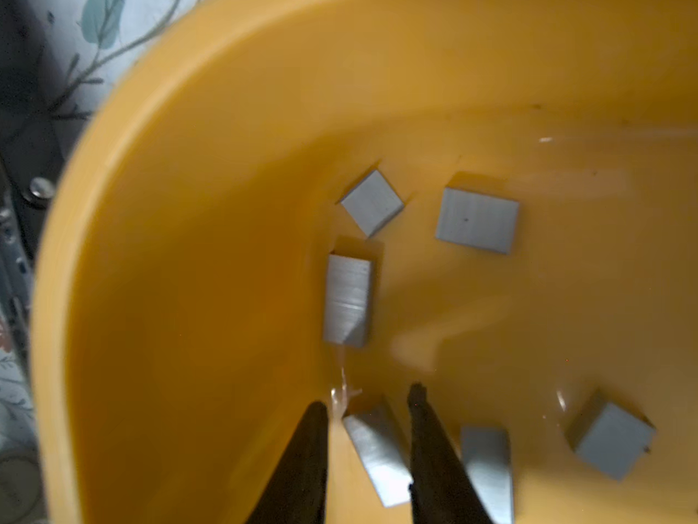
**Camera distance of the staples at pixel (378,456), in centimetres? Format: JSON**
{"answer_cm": 10.5}

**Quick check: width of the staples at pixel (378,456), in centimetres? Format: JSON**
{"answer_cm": 1.2}

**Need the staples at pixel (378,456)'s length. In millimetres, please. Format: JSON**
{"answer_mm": 27}

